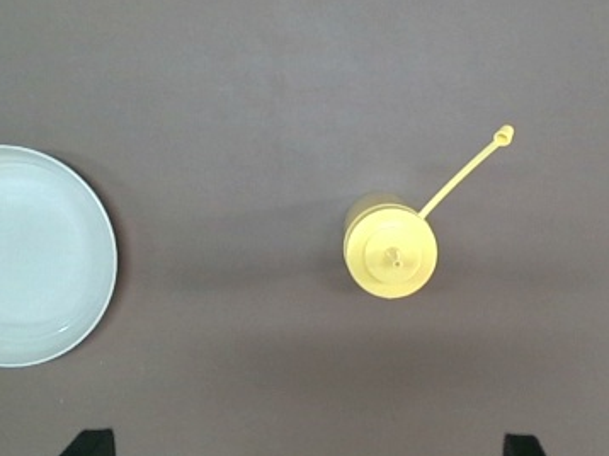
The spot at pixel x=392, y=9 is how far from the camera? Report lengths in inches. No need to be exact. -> 23 inches
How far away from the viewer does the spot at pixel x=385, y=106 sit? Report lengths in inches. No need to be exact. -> 23 inches
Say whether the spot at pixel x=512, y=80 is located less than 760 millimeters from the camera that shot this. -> Yes
